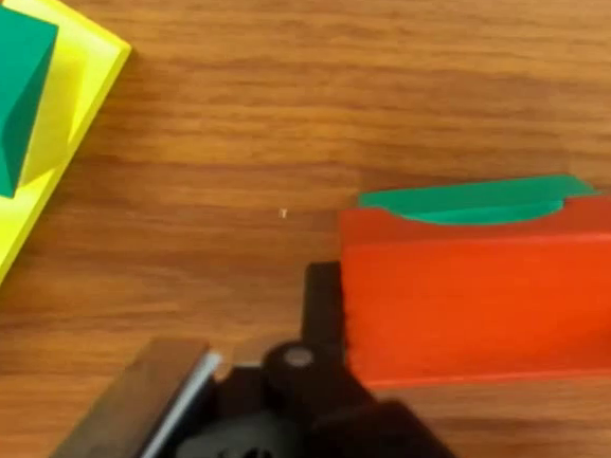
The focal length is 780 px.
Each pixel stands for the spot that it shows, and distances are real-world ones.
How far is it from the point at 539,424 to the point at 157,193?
0.428ft

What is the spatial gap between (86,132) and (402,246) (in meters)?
0.109

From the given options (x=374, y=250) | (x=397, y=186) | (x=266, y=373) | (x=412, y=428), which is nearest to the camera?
(x=412, y=428)

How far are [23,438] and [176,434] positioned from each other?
0.495 ft

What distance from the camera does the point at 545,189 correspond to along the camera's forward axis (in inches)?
6.87

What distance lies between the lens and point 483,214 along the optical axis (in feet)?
0.510

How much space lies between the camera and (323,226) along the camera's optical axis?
21.7 centimetres

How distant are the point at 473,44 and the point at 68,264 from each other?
0.417 feet

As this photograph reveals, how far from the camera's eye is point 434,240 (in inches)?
5.62

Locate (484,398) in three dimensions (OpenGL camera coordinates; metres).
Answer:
(0.053, -0.050, -0.227)

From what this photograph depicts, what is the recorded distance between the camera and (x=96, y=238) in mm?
221

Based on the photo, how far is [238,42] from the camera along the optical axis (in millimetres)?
206

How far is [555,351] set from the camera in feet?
0.482

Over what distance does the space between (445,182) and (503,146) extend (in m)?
0.019

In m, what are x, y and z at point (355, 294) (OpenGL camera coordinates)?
(0.009, -0.012, -0.145)

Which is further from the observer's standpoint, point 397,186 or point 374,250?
point 397,186

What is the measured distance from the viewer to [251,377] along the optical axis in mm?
125

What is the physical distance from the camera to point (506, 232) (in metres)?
0.145

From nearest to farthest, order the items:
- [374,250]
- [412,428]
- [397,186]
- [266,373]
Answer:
1. [412,428]
2. [266,373]
3. [374,250]
4. [397,186]

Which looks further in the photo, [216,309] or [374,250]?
[216,309]

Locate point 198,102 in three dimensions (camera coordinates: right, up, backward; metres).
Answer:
(-0.028, 0.034, -0.210)

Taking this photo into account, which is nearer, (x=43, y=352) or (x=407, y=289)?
(x=407, y=289)
